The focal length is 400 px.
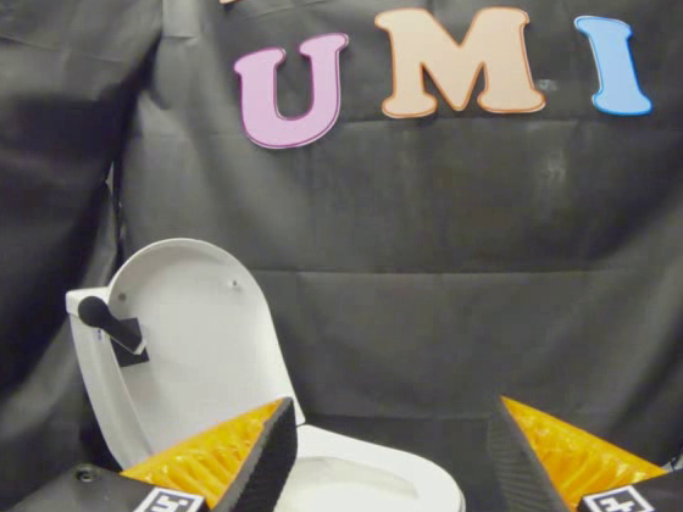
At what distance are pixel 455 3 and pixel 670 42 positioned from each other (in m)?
0.554

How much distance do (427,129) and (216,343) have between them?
2.027ft

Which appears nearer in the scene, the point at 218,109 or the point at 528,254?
the point at 528,254

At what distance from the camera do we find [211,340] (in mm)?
647

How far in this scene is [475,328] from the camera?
79.5 centimetres

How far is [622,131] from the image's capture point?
65.6 centimetres

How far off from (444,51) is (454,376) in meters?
0.802

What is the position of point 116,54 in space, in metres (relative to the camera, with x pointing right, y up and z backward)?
(-0.615, 0.586, -0.790)

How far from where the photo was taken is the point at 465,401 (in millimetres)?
814

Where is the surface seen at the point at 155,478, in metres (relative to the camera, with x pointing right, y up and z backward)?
(-0.054, -0.068, -0.084)

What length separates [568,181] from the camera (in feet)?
2.309

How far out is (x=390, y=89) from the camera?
76.7cm

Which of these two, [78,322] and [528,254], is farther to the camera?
[528,254]

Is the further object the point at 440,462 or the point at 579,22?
the point at 440,462

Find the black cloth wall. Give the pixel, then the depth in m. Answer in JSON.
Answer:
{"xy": [467, 285], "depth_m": 0.793}

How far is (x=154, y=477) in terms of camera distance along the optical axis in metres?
0.085

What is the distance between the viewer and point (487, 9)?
67.7cm

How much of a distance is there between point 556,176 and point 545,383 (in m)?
0.523
